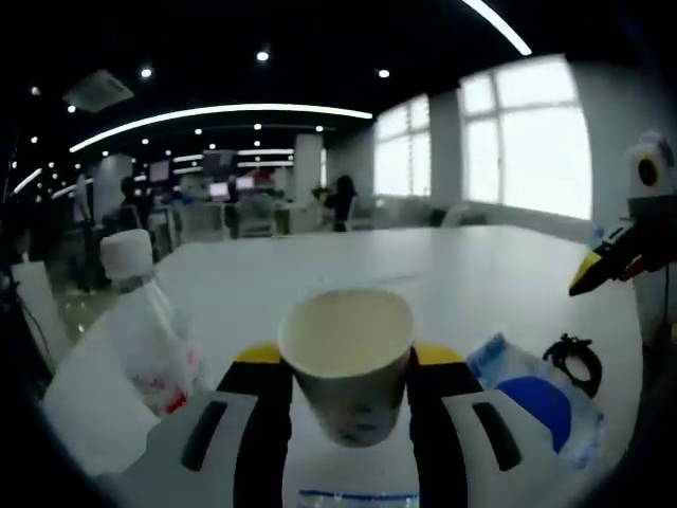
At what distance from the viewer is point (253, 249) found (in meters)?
0.755

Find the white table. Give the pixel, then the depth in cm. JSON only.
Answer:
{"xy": [349, 265], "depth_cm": 59.5}

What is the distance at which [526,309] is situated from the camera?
0.316m

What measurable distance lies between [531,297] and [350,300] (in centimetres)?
47.1

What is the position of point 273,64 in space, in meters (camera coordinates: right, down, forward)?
(-1.098, -2.720, 2.338)

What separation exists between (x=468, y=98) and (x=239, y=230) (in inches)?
142.95

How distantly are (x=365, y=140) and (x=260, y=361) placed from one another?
17.508 feet

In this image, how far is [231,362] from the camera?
21.6cm

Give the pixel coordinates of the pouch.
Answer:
[534, 402]

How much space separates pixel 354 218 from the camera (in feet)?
9.093

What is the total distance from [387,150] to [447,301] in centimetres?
423.0

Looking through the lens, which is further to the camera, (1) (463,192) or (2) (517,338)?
(1) (463,192)

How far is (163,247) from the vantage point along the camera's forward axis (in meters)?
2.510

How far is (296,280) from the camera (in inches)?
18.99

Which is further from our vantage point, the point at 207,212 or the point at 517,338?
the point at 207,212

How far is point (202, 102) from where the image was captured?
272.8 centimetres

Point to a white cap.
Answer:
(128,255)

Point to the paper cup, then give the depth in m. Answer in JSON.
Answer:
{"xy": [346, 360], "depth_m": 0.075}

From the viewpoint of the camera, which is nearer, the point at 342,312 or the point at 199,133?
the point at 342,312

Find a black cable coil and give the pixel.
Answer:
(571,360)

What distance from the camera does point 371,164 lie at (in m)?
4.644

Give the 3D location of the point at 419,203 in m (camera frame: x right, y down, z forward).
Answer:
(0.843, -0.527, 2.517)
